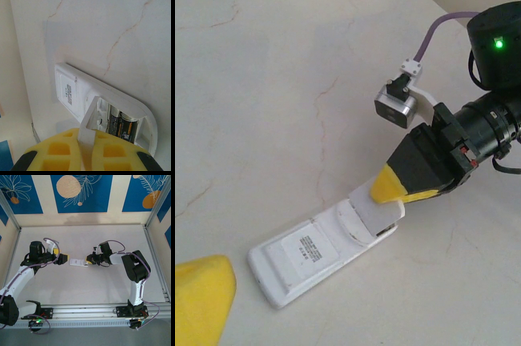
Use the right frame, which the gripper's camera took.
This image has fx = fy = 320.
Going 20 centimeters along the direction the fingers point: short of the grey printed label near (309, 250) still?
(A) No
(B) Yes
A
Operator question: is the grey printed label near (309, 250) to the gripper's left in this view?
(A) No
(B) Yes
B
